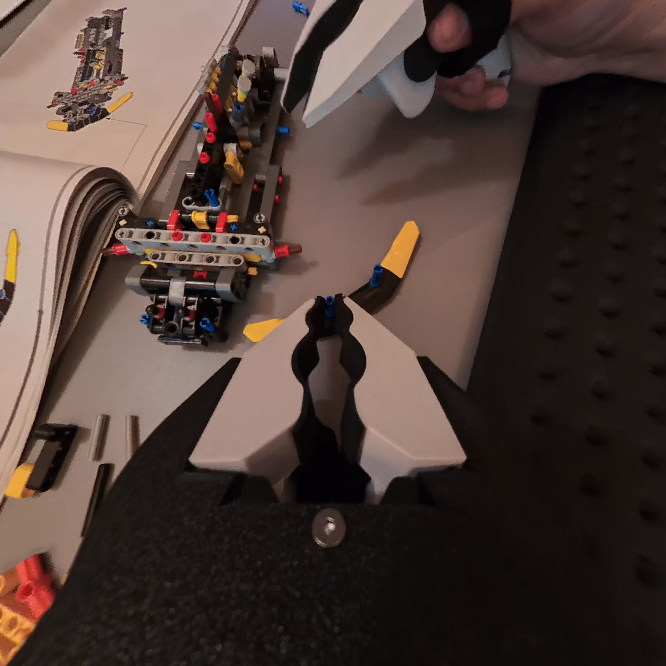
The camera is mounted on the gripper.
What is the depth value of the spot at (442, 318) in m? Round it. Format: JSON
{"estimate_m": 0.17}
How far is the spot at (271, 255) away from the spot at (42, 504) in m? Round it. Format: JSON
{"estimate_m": 0.17}
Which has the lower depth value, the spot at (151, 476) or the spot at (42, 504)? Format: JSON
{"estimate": "spot at (151, 476)"}
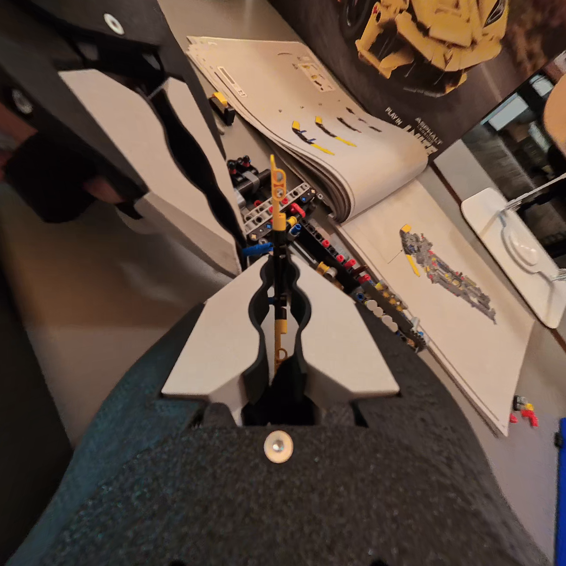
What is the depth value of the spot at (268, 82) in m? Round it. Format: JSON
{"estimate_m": 0.29}
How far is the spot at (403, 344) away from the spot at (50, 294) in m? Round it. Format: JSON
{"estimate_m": 0.18}
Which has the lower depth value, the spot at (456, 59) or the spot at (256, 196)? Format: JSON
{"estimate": "spot at (256, 196)"}
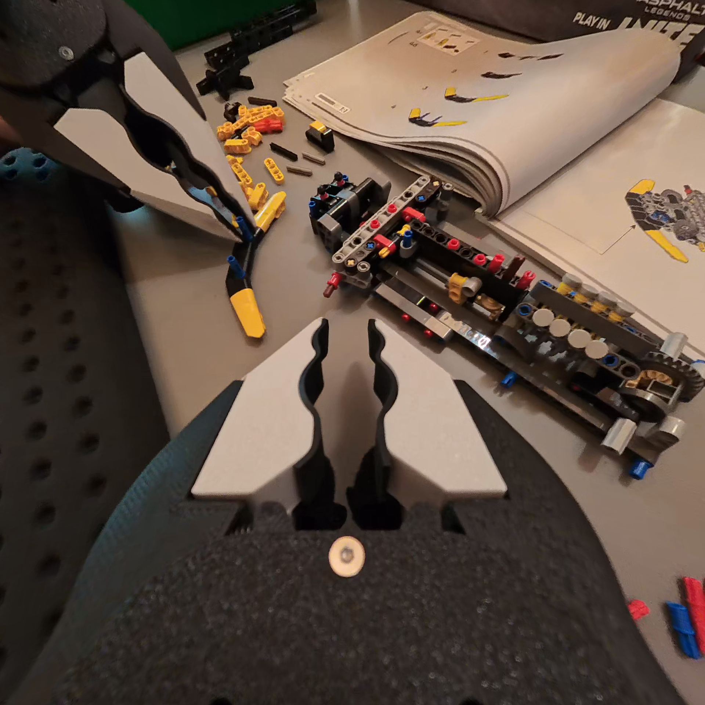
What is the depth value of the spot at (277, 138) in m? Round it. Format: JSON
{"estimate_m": 0.27}
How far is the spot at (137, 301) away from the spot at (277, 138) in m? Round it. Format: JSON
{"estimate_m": 0.19}
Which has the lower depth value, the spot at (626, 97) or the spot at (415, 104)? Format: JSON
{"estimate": "spot at (626, 97)"}
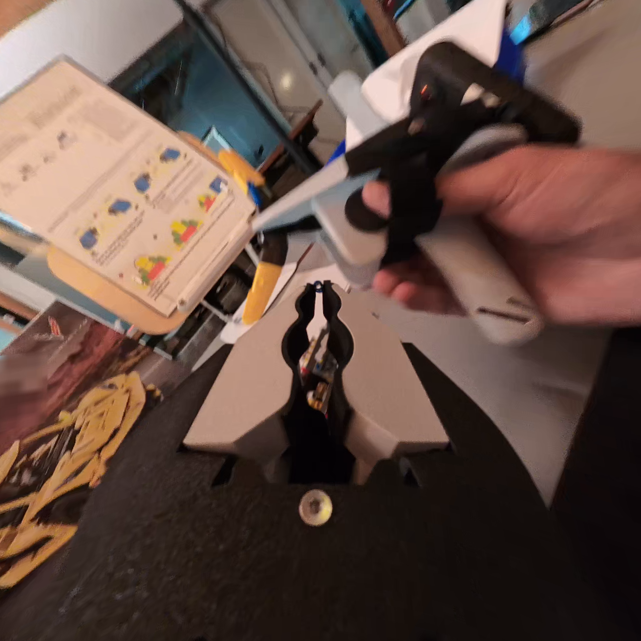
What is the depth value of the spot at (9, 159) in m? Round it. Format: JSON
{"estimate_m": 0.44}
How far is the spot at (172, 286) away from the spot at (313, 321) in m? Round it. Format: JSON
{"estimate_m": 0.26}
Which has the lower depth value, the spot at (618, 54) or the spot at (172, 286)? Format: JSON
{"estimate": "spot at (618, 54)"}
